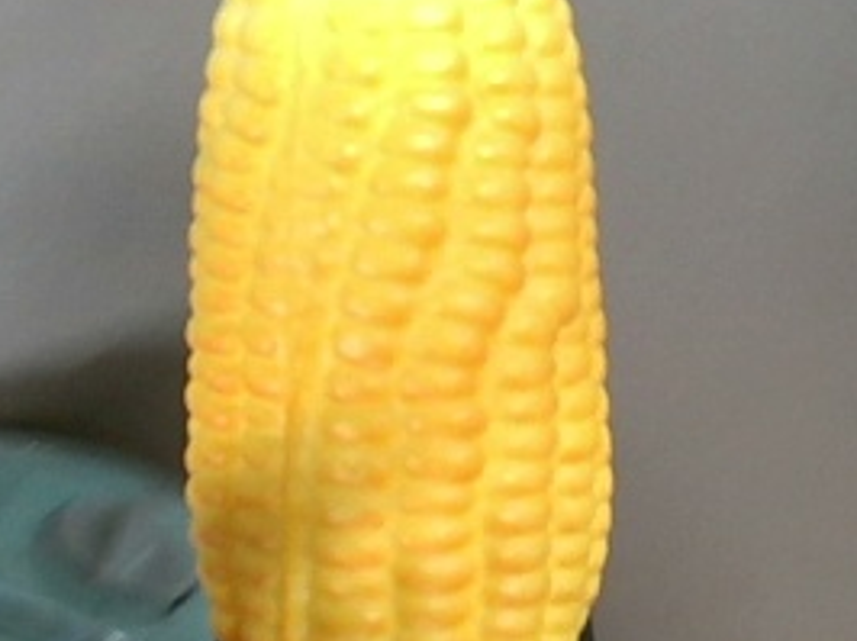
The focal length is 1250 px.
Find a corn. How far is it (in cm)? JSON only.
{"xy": [401, 446], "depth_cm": 12.4}
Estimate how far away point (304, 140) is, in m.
0.122
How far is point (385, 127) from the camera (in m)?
0.120
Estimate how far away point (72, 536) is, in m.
0.320
